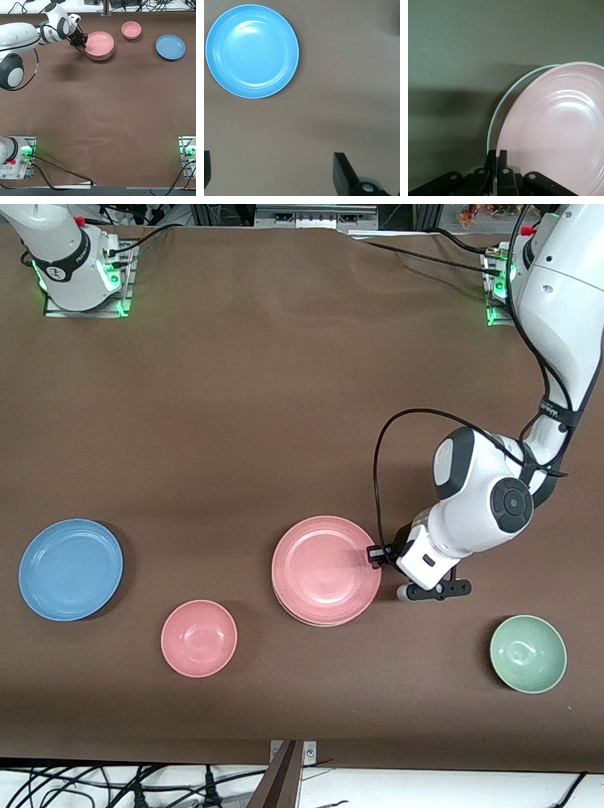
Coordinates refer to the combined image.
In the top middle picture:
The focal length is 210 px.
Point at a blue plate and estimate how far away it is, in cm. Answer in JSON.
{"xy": [253, 51], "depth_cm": 46.2}
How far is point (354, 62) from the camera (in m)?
0.465
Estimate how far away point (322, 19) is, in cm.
45.1
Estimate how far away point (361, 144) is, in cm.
50.0
